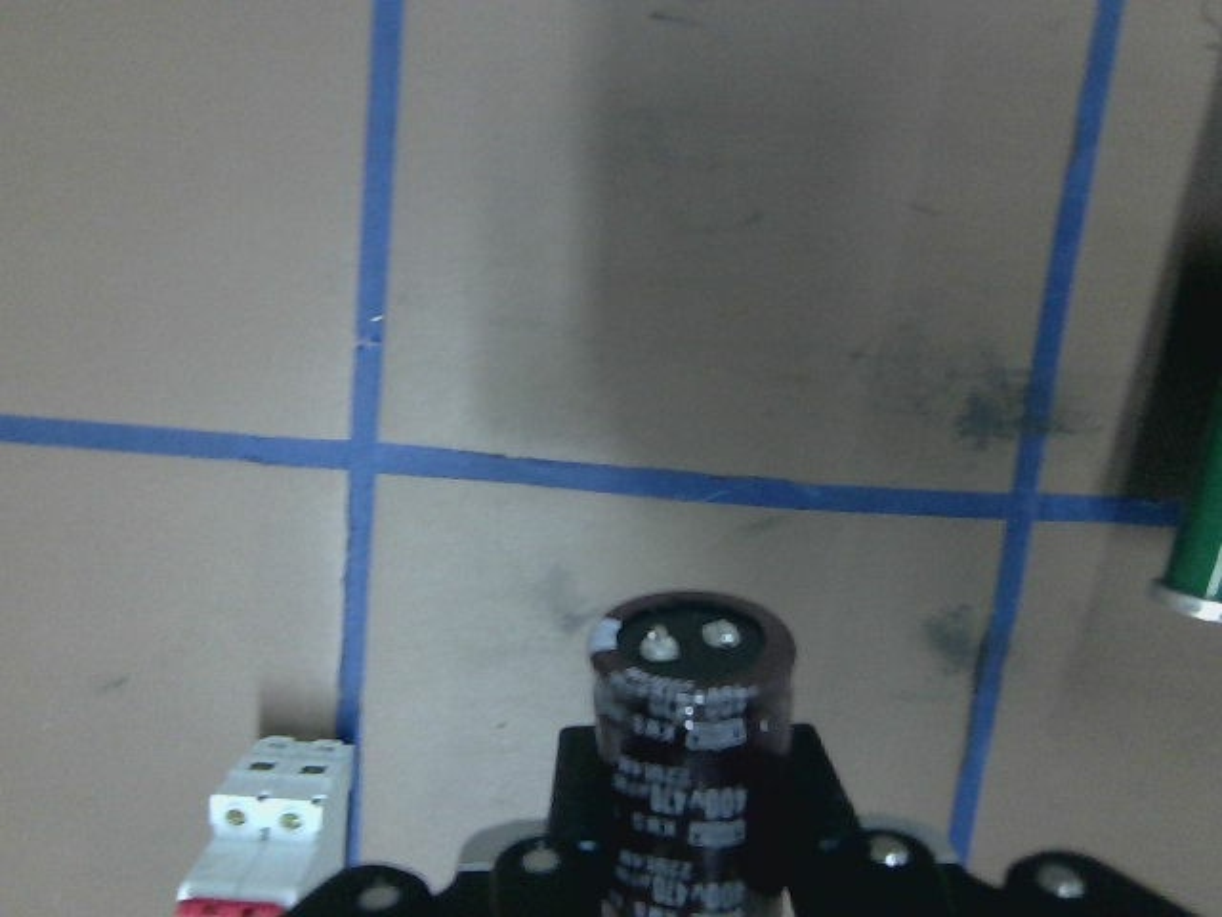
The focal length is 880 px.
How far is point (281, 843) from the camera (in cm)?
28.5
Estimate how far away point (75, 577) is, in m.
0.318
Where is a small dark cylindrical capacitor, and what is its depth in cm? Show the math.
Pixel: (694, 667)
Edge pixels: (600, 754), (787, 754)
Span in pixels = 787 - 600 = 187 px
Real span ≈ 2.8 cm
Distance from the camera = focal length * real span / span in pixels = 880 * 2.8 / 187 = 13.2 cm
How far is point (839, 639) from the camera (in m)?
0.335
